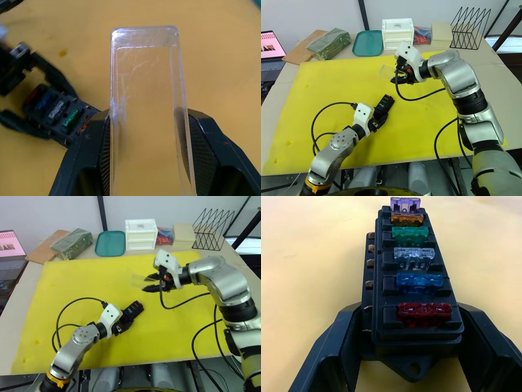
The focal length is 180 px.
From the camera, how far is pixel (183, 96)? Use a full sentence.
The z-distance from the camera to pixel (183, 96) is 92 mm.
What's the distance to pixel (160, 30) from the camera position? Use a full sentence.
The distance between the lens and pixel (160, 30) is 101 mm.
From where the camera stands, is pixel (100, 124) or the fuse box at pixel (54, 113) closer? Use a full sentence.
Between pixel (100, 124) and the fuse box at pixel (54, 113), the one that comes first in depth is pixel (100, 124).
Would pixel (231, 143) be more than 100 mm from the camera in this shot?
No.
